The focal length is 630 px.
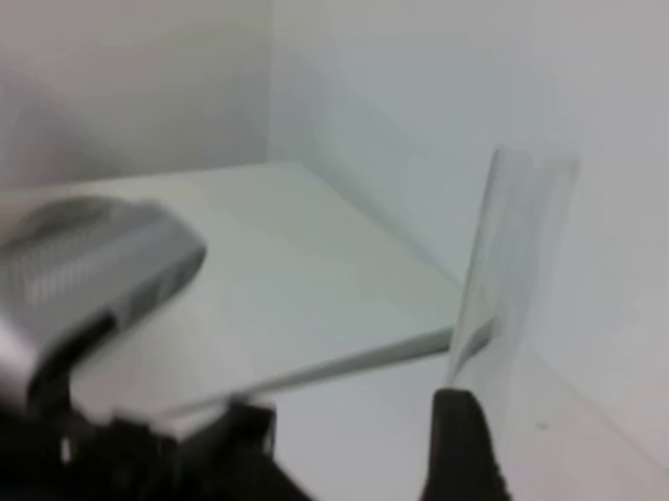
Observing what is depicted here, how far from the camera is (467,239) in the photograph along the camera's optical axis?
2.503 ft

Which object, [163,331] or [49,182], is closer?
[163,331]

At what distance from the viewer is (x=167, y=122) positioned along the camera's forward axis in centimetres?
104.4

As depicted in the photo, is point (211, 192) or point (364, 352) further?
point (211, 192)

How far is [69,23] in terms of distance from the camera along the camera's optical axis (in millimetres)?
893

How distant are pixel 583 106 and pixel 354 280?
322mm

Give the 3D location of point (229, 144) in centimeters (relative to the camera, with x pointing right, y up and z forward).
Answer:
(-16.5, 22.0, 112.1)

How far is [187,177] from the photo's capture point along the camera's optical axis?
94.9 cm

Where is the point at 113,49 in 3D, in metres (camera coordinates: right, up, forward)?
(-0.307, 0.322, 0.940)

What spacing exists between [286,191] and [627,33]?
1.739 feet

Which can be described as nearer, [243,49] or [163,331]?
[163,331]

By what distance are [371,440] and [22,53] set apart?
0.716 metres

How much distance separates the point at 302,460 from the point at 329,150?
57.1 cm

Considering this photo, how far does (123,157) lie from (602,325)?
2.504ft

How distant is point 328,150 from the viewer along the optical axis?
1.001 metres

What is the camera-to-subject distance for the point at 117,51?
0.946 meters

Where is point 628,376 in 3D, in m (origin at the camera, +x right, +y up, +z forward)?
(0.285, -0.100, 0.598)

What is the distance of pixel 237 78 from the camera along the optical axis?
1.063 metres

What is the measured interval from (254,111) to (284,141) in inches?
2.88

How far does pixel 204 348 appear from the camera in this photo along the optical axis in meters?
0.646

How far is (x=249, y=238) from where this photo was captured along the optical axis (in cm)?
82.7
